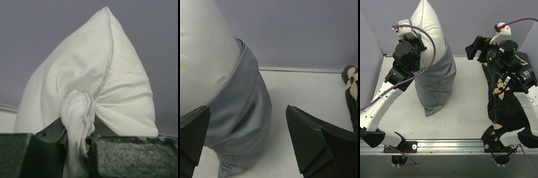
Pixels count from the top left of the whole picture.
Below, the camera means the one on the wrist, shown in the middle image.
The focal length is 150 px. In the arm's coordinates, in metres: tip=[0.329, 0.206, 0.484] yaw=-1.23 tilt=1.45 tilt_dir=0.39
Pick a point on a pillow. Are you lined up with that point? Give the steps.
Pillow: at (182, 55)
Going straight down, the gripper lands at: (290, 161)
Error right in the picture ≈ -0.130 m
Error up in the picture ≈ 0.129 m
Picture right, in the arm's axes = (cos(yaw), sin(yaw)) = (cos(-1.23), sin(-1.23)) = (0.334, -0.942)
Picture up, in the arm's axes = (-sin(yaw), cos(yaw)) = (0.942, 0.334)
Move = error right × picture right + error up × picture up = -0.130 × (0.334, -0.942) + 0.129 × (0.942, 0.334) = (0.078, 0.166) m
Target = tip + move = (0.329, 0.206) + (0.078, 0.166) = (0.407, 0.372) m
Length of the move = √(0.078² + 0.166²) = 0.183 m
Lined up (within 0.02 m)? 0.183 ≥ 0.02, so no
